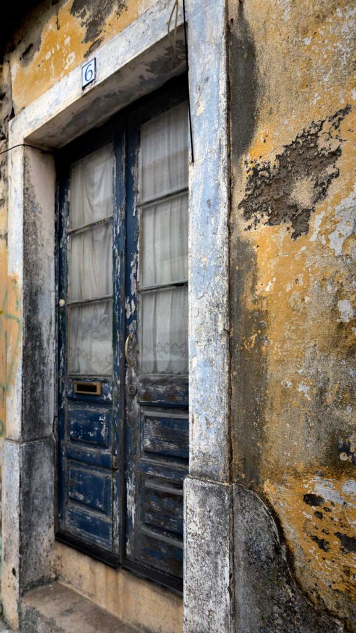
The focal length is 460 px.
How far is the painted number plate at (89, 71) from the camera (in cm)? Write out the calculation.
Edges: (95, 57), (82, 89)
Real size ~ 19.2 cm
Apparent size = sqrt((95 - 82)**2 + (89 - 57)**2) = 35 px
Depth = focal length * real size / apparent size = 460 * 19.2 / 35 = 252.3 cm
